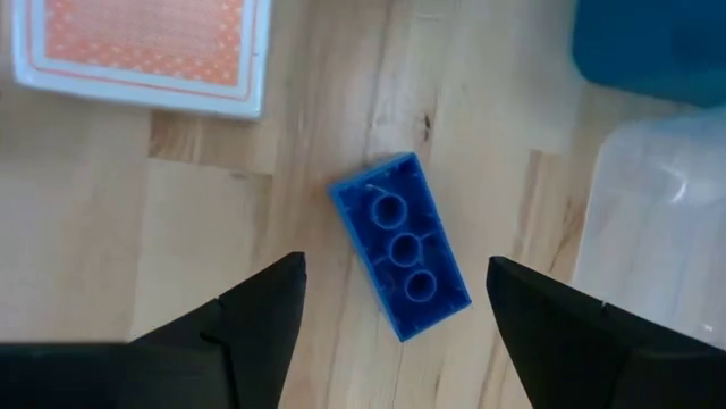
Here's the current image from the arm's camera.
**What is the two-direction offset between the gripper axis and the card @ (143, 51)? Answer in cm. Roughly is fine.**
left by 8cm, up by 6cm

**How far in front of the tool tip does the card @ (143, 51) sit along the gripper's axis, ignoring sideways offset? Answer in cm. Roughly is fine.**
2cm

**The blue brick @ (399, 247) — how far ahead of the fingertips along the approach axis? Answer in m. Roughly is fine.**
0.03m

